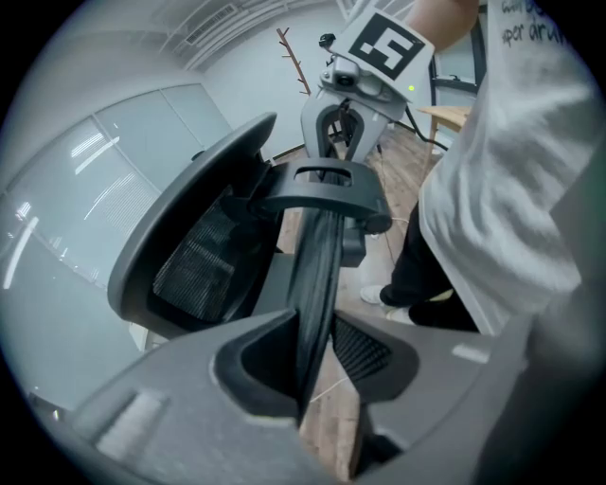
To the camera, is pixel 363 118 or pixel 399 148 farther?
pixel 399 148

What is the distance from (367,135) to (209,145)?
3.112m

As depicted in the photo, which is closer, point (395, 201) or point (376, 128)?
point (376, 128)

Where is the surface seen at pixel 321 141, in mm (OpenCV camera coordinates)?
(19, -120, 147)

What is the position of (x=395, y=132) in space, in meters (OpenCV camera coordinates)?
(1.919, -2.374, 2.295)

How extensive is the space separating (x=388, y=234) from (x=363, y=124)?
4.286ft

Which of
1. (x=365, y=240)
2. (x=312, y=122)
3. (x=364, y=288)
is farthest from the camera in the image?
(x=365, y=240)

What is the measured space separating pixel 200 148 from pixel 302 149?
248.1cm

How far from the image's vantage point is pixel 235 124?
2533 millimetres

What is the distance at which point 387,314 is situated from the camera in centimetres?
86.6

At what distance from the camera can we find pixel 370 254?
1198mm

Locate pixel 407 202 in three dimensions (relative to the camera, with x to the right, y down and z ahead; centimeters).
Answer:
(109.4, -43.8, 131.2)

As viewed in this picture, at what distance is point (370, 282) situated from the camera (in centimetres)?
107.3

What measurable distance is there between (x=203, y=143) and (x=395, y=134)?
367.7cm

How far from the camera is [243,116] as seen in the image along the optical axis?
2.402 meters

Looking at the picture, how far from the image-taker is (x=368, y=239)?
1282 millimetres

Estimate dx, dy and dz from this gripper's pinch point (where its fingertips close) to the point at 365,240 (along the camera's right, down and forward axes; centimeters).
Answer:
(56.2, -8.0, 117.7)

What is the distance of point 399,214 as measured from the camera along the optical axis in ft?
4.192

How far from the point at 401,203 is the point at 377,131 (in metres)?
1.574

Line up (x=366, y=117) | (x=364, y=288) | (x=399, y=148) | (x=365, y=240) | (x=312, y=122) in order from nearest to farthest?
(x=366, y=117)
(x=312, y=122)
(x=364, y=288)
(x=365, y=240)
(x=399, y=148)

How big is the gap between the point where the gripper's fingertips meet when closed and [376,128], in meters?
0.191

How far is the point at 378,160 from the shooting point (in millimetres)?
1906

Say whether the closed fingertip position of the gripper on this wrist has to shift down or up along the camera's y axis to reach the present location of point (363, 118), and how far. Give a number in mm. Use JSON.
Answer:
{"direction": "up", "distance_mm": 189}

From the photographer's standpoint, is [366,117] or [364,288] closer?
[366,117]

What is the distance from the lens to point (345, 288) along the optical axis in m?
1.130

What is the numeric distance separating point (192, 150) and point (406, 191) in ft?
10.217
